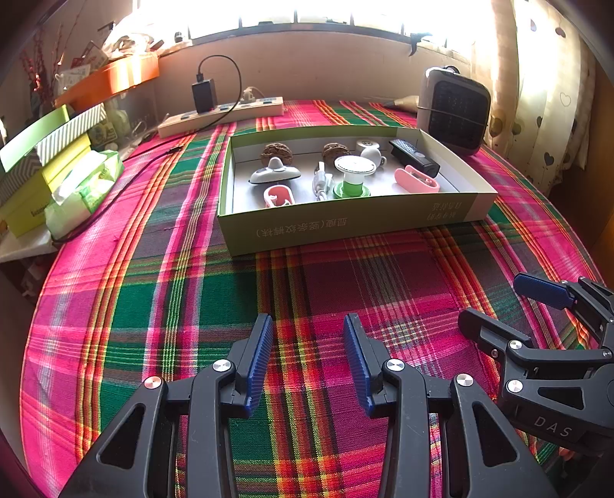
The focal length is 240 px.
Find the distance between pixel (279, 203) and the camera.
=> 17.5 cm
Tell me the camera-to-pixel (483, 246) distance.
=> 17.0 cm
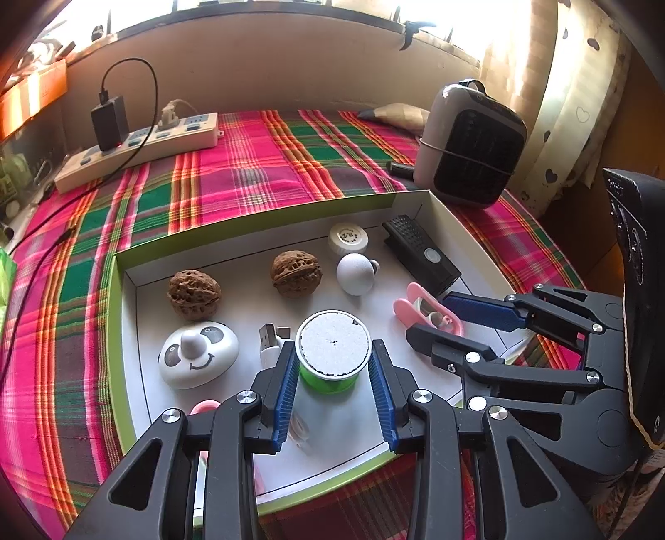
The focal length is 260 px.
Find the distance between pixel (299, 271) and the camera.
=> 14.1 cm
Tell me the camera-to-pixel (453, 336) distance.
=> 12.2 cm
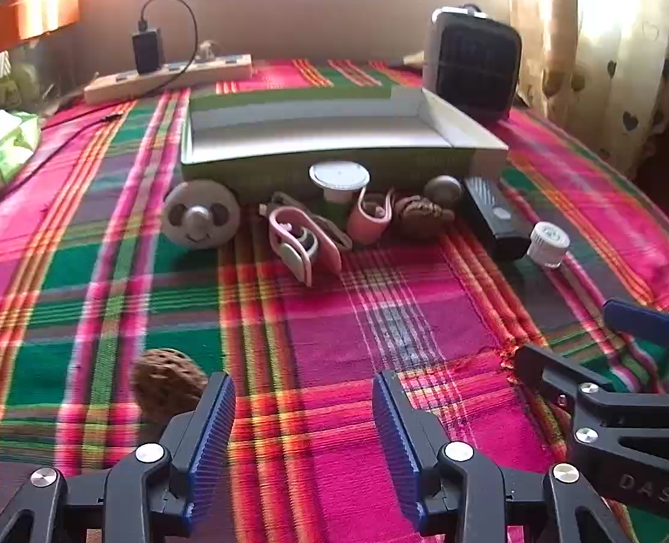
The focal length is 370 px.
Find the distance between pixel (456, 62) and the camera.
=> 36.8 cm
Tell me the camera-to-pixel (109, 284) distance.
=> 17.7 cm
